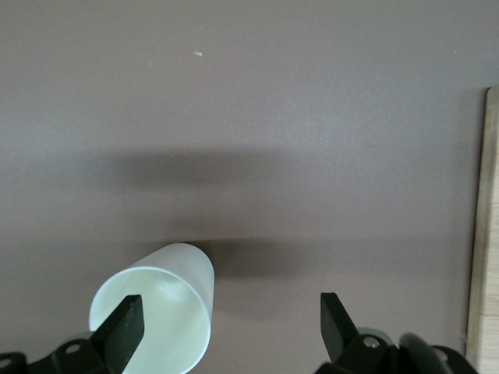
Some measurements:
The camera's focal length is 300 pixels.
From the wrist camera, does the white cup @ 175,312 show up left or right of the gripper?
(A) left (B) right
(A) left

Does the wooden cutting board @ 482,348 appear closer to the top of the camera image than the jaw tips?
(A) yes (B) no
(B) no

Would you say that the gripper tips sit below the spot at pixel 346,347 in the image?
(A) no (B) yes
(A) no

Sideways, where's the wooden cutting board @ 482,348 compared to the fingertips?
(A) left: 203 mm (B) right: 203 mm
(B) right: 203 mm

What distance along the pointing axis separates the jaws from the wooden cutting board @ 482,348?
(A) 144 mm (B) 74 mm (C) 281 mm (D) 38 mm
(B) 74 mm

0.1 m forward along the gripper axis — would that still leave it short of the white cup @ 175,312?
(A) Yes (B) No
(B) No

